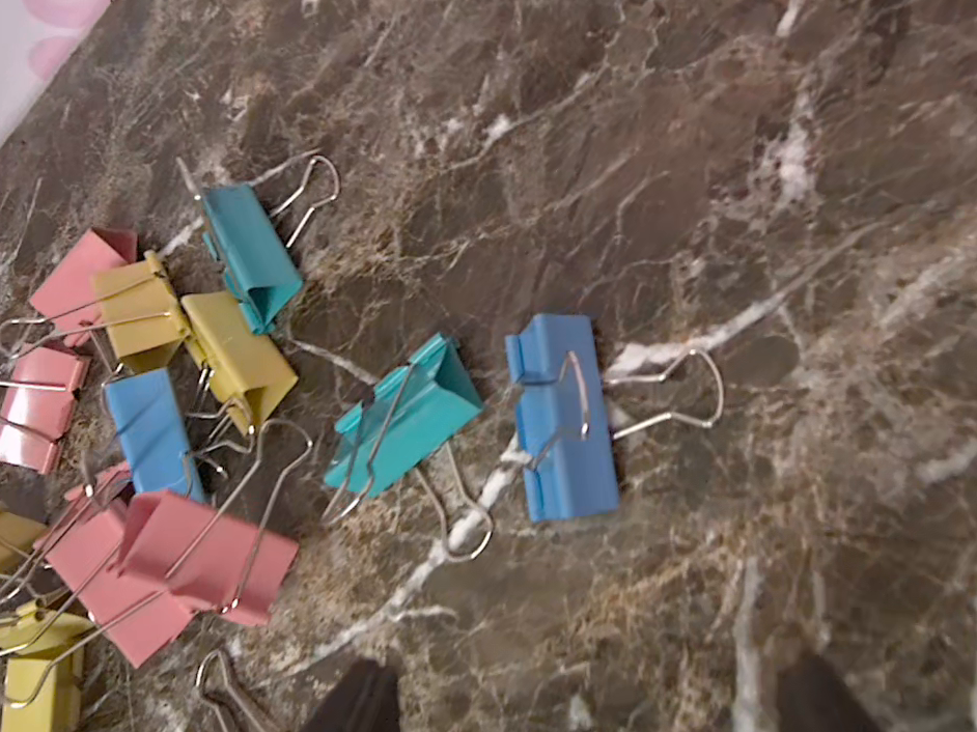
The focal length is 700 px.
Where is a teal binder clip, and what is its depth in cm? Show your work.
Location: (420, 411)
Opposite edges: (328, 485), (463, 368)
Size in pixels = sqrt((463 - 328)^2 + (485 - 368)^2) = 179 px
Physical size: about 5.3 cm
Depth = focal length * physical size / size in pixels = 700 * 5.3 / 179 = 20.7 cm
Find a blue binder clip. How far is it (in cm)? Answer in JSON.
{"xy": [143, 406], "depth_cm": 25.5}
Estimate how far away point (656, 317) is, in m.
0.197
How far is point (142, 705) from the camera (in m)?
0.275
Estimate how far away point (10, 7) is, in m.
0.369
